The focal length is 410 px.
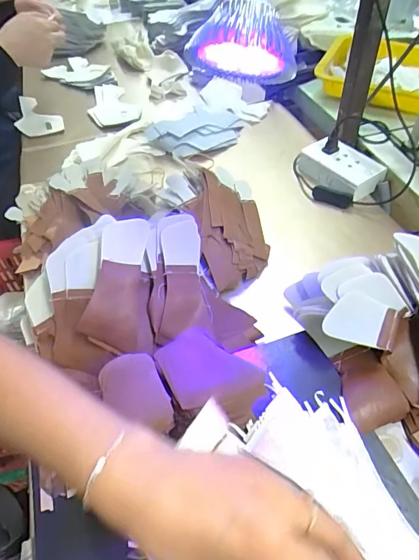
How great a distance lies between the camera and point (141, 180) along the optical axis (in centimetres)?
68.9

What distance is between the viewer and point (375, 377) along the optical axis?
1.341 feet

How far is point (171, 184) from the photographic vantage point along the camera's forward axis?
2.048 ft

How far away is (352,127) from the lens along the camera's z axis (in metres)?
0.653

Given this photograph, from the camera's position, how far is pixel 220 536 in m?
0.201

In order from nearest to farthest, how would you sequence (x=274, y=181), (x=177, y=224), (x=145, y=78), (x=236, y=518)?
(x=236, y=518), (x=177, y=224), (x=274, y=181), (x=145, y=78)

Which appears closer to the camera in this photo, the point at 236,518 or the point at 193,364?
the point at 236,518

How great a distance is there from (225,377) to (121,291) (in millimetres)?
154

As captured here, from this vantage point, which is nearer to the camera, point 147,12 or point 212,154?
point 212,154

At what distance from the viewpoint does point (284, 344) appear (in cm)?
44.7

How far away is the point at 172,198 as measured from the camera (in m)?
0.592

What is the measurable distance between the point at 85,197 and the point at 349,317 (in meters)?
0.414

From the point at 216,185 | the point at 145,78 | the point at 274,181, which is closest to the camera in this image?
the point at 216,185

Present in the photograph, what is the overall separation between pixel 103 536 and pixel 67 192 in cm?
46.4

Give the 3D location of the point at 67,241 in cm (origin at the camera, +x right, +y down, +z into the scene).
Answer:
(-16.0, -4.3, 46.4)

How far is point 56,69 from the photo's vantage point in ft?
3.284

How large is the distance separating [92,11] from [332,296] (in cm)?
149.7

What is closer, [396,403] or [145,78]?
[396,403]

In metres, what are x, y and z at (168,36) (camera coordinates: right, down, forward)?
(-0.101, -0.601, 1.013)

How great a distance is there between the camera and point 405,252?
1.324 ft

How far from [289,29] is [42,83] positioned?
1.899 feet

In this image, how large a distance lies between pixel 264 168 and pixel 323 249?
205 millimetres

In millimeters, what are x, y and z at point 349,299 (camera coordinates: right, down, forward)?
(135, 19, 397)
